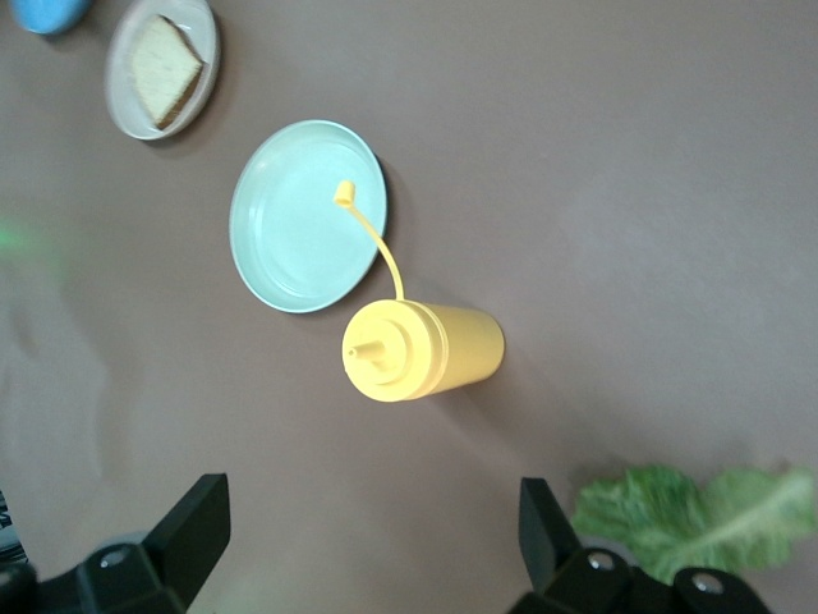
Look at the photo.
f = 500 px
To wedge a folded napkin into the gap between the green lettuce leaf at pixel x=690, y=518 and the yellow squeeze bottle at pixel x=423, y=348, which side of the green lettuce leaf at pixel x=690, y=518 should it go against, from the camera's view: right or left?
left

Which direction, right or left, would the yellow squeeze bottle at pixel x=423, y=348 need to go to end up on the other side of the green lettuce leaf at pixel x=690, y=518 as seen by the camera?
right

